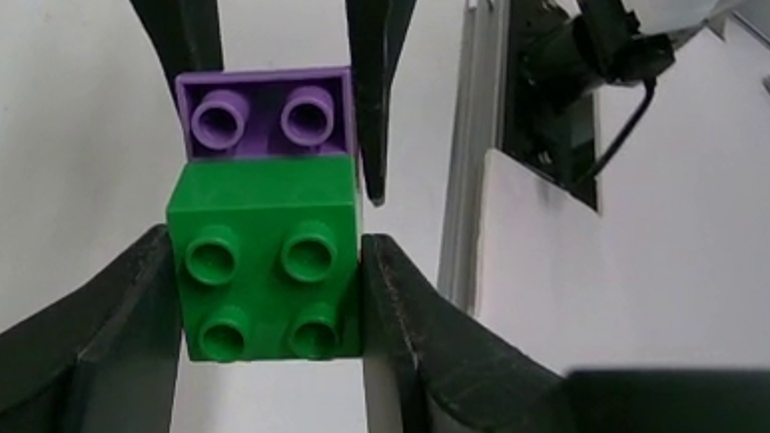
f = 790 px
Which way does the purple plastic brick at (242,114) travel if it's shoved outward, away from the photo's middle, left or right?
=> left
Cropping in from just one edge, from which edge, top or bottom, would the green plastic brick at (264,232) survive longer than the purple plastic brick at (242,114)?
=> top
